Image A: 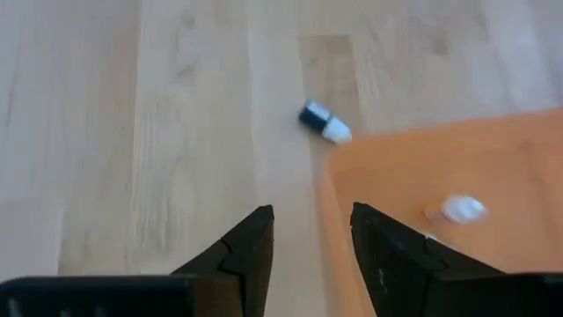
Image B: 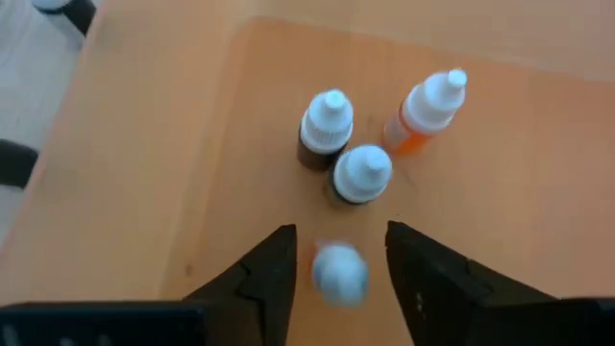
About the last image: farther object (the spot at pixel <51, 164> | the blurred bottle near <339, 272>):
the spot at pixel <51, 164>
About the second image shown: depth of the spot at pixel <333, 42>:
15.3 cm
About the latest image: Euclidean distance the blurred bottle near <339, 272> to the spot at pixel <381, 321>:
4.8 cm
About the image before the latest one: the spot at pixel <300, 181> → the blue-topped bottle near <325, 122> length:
4.9 cm
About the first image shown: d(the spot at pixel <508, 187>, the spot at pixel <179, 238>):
26.3 cm
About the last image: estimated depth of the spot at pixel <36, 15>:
14.6 cm
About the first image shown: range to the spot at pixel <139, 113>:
22.4 cm
